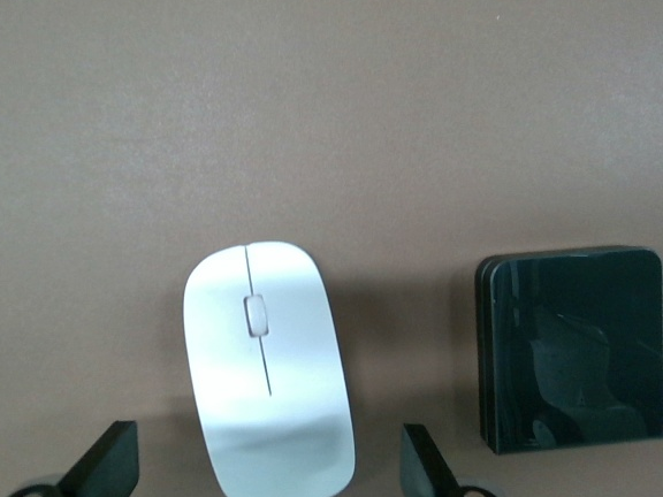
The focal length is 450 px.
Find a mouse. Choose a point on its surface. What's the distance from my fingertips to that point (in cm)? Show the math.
Where the fingertips would meet: pixel (270, 433), depth ~ 16.4 cm
Mouse: pixel (267, 375), depth ~ 17.7 cm
Forward = object depth - fingertip depth = 17.7 - 16.4 = 1.3 cm
Right of the fingertips ~ -0.2 cm
Down from the fingertips ~ -1.8 cm
Distance = sqrt(forward**2 + right**2 + down**2) = sqrt(1.3**2 + (-0.2)**2 + (-1.8)**2) = 2.2 cm
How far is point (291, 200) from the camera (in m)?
0.19
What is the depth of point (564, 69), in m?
0.19
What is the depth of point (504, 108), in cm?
19.0
